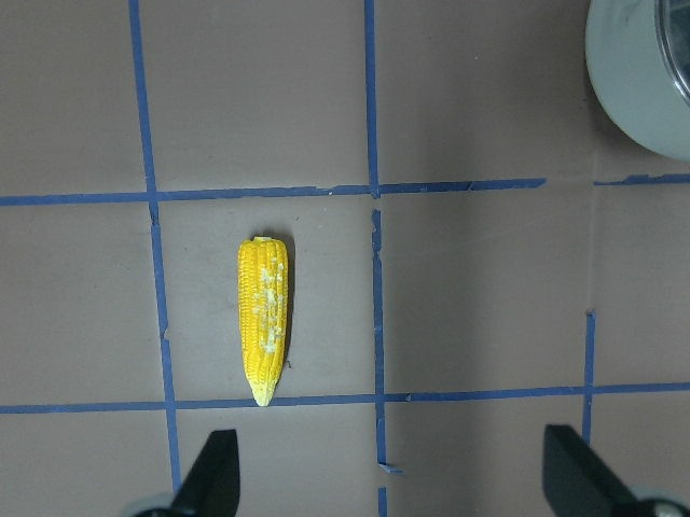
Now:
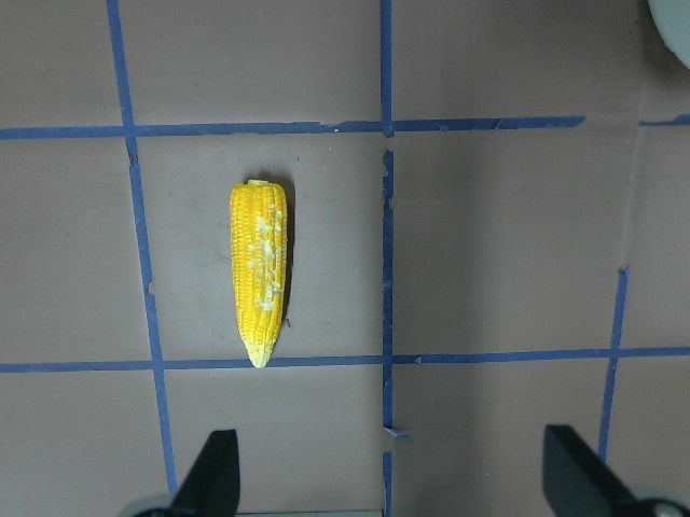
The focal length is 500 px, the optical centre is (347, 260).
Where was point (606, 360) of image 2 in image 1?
[581, 396]
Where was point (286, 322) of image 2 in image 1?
[287, 364]
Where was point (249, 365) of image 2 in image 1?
[254, 404]
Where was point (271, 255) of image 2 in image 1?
[273, 302]
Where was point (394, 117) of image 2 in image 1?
[380, 182]
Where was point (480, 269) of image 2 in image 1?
[461, 313]
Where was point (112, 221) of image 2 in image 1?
[134, 274]
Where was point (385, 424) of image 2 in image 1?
[379, 461]
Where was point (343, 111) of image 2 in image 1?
[336, 177]
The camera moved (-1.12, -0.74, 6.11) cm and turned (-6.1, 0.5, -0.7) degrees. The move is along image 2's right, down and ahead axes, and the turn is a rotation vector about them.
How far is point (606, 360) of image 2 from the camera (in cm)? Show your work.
Match in image 1: (581, 396)
Lens distortion: small
With the camera's turn undone = (581, 396) rotated by (6.1, -0.5, 0.7) degrees = (569, 343)
Disparity in x = 569 - 606 = -37 px
Pixels from centre = 569 - 347 = 222 px
Depth = (focal length · move right - pixels from centre · move ahead) / disparity = (500 · (-1.12) - 222 · 6.11) / (-37) = (-560 - 1356.42) / (-37) = -1916.42 / (-37) = 51.8 cm
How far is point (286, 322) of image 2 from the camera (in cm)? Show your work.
Match in image 1: (287, 364)
Lens distortion: small
With the camera's turn undone = (287, 364) rotated by (6.1, -0.5, 0.7) degrees = (283, 309)
Disparity in y = 309 - 322 = -13 px
Pixels from centre = 309 - 260 = 49 px
Depth = (focal length · move down - pixels from centre · move ahead) / disparity = (500 · (-0.74) - 49 · 6.11) / (-13) = (-370 - 299.39) / (-13) = -669.39 / (-13) = 51.5 cm
